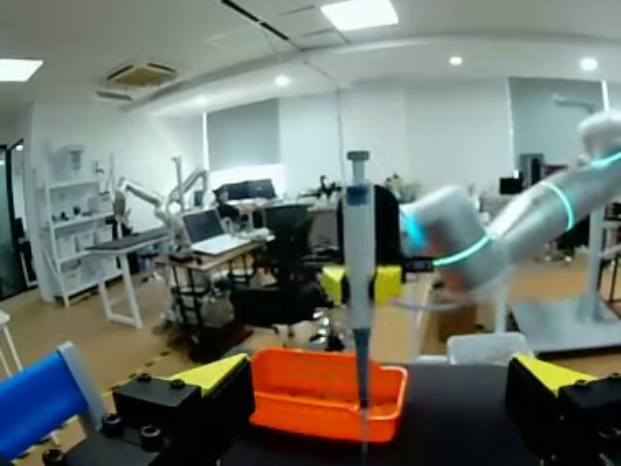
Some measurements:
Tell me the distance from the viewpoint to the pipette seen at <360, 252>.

roughly 268 mm

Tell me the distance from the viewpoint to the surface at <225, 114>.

roughly 6114 mm

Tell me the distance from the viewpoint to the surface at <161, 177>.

roughly 5630 mm

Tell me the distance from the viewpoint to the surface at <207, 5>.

roughly 2317 mm

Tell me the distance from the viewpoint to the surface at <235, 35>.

roughly 3044 mm

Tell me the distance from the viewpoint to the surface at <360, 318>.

roughly 272 mm

